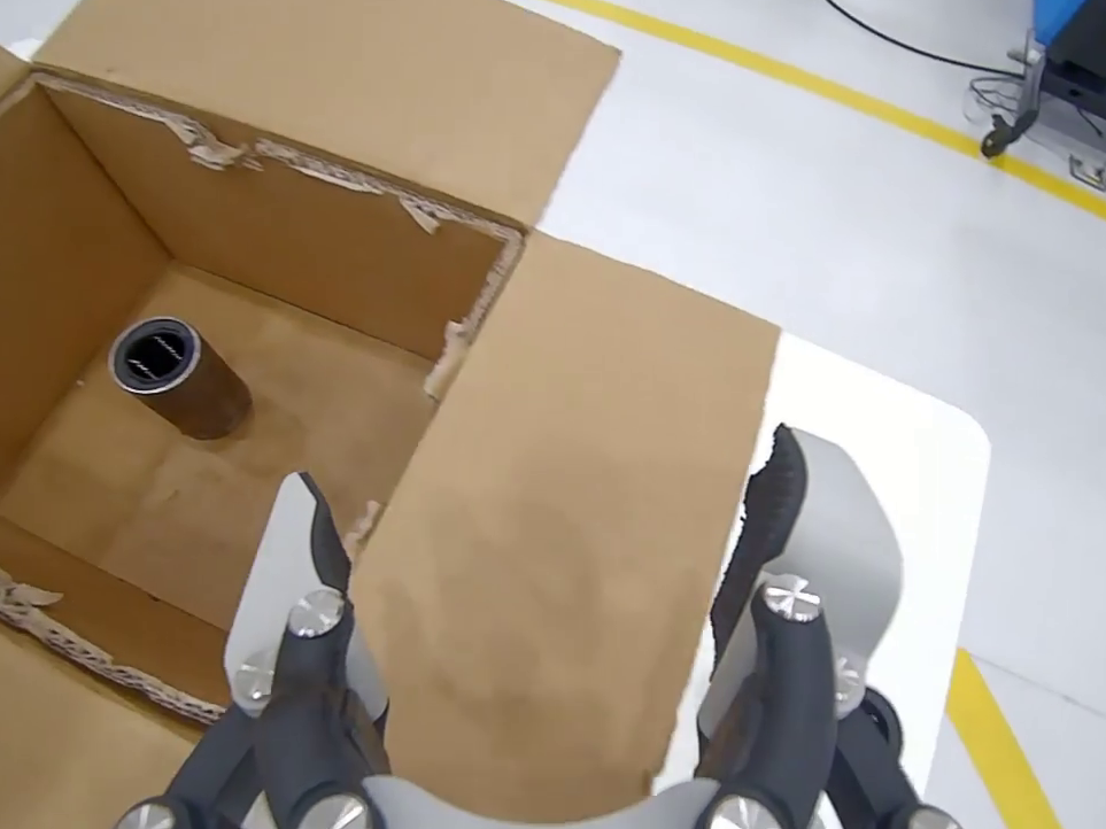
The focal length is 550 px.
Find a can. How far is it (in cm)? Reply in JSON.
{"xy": [175, 376], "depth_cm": 30.3}
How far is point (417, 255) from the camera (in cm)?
28.9
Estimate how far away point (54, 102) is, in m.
0.284
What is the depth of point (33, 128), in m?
0.281
